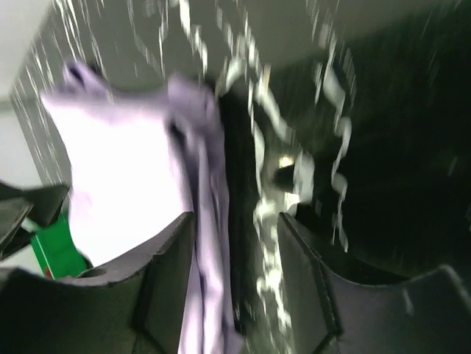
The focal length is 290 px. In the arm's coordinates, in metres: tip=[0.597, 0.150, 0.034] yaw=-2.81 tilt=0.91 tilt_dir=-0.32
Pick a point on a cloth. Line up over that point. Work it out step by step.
Cloth: at (146, 151)
Going straight down, the gripper lands at: (260, 205)
Offset right in the image ≈ -0.061 m
Offset up in the image ≈ 0.026 m
Image right, in the arm's axes = (cos(yaw), sin(yaw)) = (cos(-2.81), sin(-2.81)) = (-0.946, -0.326)
Image up, in the arm's axes = (-sin(yaw), cos(yaw)) = (0.326, -0.946)
Move = offset right × image right + offset up × image up = -0.061 × (-0.946, -0.326) + 0.026 × (0.326, -0.946) = (0.066, -0.005) m
Goal = tip + move = (0.597, 0.150) + (0.066, -0.005) = (0.663, 0.145) m
Distance to move = √(0.066² + (-0.005)²) = 0.066 m
Already lined up (within 0.02 m)? 0.066 ≥ 0.02, so no
